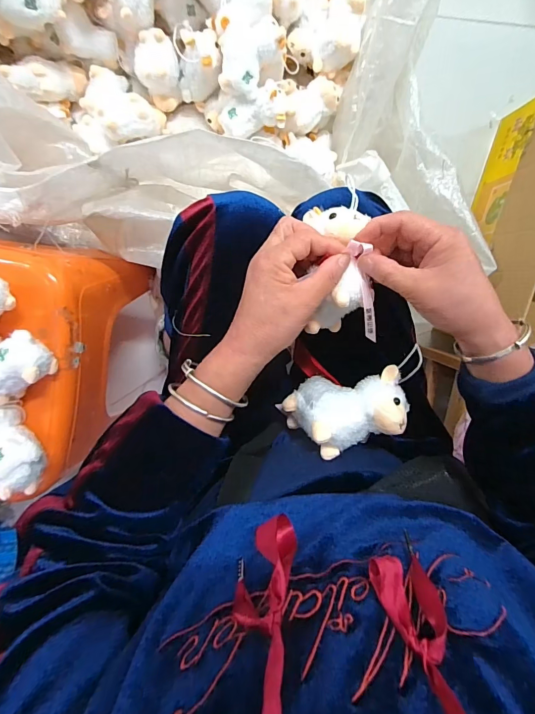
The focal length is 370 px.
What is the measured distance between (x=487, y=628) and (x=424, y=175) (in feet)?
1.93

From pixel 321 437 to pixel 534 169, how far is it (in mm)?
633

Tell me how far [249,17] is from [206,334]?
530 millimetres

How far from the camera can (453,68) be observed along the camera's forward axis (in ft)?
2.58

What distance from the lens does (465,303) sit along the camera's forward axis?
27.6 cm

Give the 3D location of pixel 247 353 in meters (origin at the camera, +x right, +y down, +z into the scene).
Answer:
(-0.015, -0.005, 0.314)

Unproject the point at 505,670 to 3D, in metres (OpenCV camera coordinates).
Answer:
(0.129, 0.166, 0.208)

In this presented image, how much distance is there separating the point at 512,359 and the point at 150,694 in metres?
0.32

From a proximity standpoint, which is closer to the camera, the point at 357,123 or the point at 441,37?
the point at 357,123

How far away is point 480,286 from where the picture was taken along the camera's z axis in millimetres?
274

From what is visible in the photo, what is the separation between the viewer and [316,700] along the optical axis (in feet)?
0.67

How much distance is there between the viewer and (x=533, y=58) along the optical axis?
67.2 cm

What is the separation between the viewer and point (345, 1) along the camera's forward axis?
53.3 centimetres

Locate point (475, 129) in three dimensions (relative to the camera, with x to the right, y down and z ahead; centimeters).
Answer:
(51.3, -56.1, 81.3)

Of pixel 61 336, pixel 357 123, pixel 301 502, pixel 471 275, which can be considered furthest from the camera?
pixel 357 123

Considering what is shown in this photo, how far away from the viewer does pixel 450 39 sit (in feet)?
2.49

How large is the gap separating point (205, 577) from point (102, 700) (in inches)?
2.97

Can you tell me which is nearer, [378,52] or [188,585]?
[188,585]

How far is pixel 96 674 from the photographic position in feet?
0.78

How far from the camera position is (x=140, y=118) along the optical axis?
61.3 centimetres

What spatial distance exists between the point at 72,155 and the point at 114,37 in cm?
23.7

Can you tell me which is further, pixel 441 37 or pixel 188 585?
pixel 441 37

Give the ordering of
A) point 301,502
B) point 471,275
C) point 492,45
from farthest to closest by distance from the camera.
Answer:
point 492,45 → point 301,502 → point 471,275
